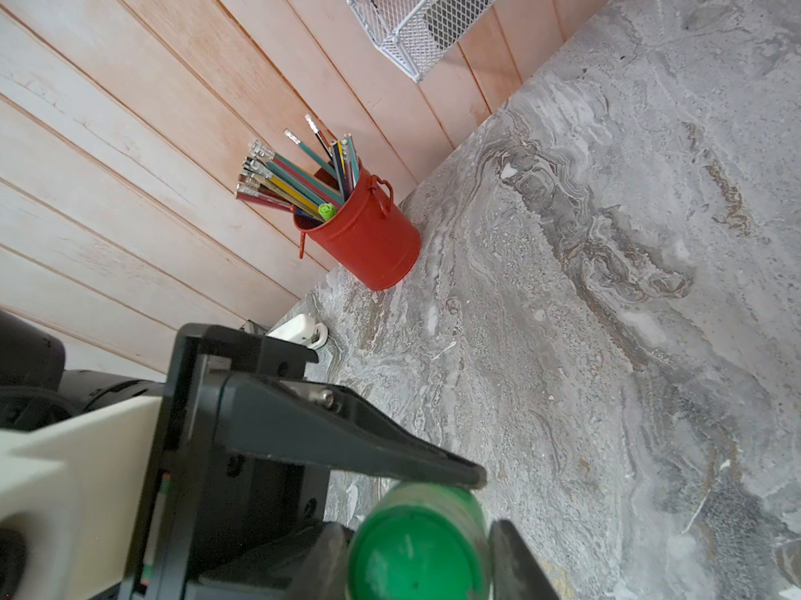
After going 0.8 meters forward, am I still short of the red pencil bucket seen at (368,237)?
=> no
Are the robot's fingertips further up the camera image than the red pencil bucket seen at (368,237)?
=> no
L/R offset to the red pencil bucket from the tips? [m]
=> 0.061 meters to the left
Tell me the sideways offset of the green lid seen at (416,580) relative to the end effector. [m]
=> 0.002 meters to the left
